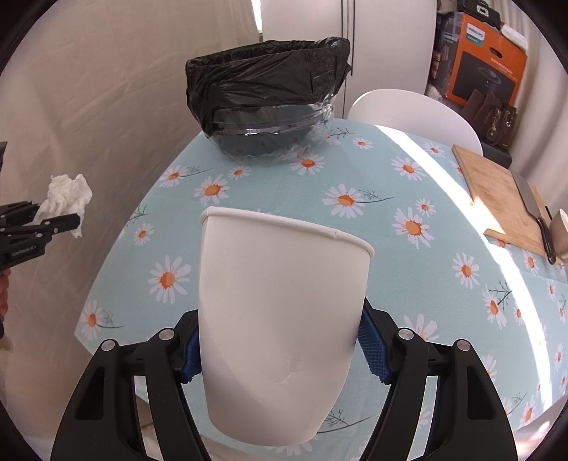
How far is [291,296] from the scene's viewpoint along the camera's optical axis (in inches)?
3.28

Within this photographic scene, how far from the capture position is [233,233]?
0.082 m

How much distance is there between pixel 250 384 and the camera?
0.076 m

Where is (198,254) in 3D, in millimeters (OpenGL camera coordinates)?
(-107, -24, -260)

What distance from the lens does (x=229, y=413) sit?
0.075 meters

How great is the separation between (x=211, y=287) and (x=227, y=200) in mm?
246

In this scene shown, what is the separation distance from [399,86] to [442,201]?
112.6cm

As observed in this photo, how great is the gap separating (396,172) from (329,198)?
0.139 meters

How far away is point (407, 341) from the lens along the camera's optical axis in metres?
0.069

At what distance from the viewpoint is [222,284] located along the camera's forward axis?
7.9 centimetres

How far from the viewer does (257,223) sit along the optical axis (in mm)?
84

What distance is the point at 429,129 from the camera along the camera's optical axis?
0.412 metres

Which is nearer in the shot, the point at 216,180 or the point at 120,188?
the point at 216,180

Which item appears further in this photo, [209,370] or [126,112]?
[126,112]

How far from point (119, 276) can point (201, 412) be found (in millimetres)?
218

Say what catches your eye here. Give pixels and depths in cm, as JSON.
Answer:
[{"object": "bin", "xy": [266, 103], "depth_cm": 22.6}, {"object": "paper cup", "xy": [280, 318], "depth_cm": 8.2}]

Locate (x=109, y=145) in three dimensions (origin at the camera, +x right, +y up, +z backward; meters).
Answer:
(-0.430, 0.224, -0.380)

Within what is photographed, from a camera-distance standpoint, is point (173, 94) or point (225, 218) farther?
point (173, 94)
